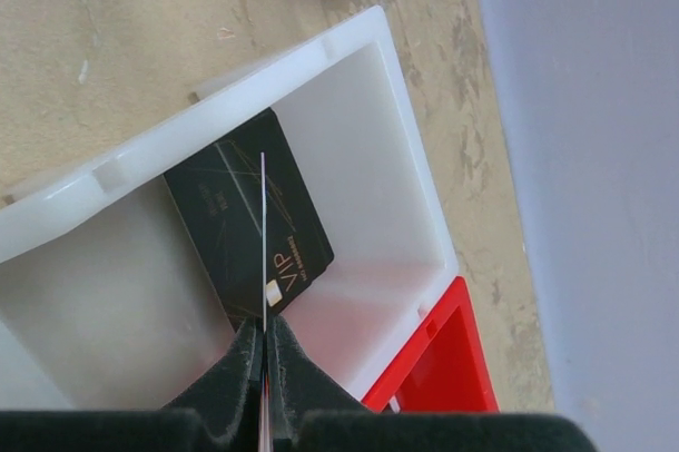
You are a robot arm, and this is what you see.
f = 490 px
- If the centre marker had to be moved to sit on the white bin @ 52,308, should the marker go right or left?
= left
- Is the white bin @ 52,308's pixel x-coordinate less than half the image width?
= yes
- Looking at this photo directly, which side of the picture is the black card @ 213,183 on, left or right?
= left
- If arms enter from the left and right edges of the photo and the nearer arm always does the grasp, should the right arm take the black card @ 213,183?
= no
